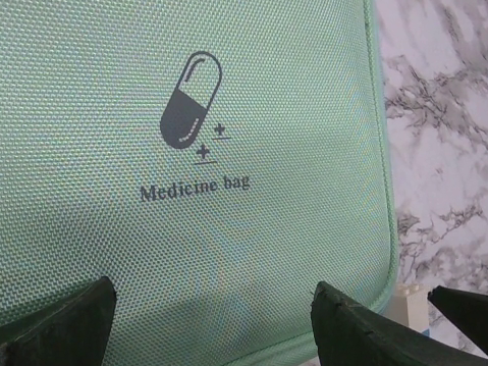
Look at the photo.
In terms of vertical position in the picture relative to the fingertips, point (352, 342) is further down.
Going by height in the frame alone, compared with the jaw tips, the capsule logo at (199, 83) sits higher.
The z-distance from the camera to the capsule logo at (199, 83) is 6.2 inches.
